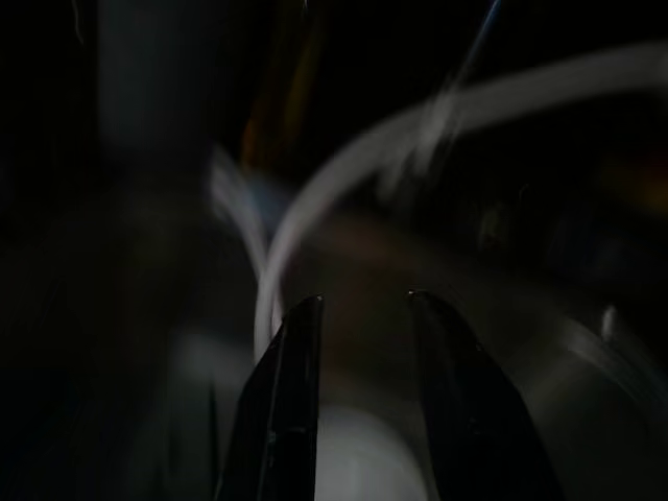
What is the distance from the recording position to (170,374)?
438mm

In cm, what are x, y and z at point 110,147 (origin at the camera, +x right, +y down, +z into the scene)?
(-19.2, -8.0, 36.2)

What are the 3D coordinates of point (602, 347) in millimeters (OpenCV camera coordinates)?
(269, 107, 423)

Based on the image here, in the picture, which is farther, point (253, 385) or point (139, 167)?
point (139, 167)

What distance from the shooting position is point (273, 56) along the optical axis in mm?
383

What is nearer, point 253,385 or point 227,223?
point 253,385

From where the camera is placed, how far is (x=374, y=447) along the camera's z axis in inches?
17.21

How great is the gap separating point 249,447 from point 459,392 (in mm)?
35

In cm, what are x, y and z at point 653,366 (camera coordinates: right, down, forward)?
(30.6, 12.1, 40.6)

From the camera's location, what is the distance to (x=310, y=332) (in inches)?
3.34

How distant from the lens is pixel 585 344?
1.383 feet

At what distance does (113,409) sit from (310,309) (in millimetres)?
388

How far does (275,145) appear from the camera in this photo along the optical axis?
422mm

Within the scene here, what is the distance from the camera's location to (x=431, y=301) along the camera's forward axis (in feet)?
0.332

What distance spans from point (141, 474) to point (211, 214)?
239mm

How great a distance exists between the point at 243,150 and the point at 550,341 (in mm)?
363

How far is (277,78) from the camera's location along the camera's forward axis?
0.392m

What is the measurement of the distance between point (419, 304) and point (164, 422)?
39.2 centimetres

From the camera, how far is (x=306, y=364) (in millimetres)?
77

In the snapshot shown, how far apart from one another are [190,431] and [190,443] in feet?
0.037
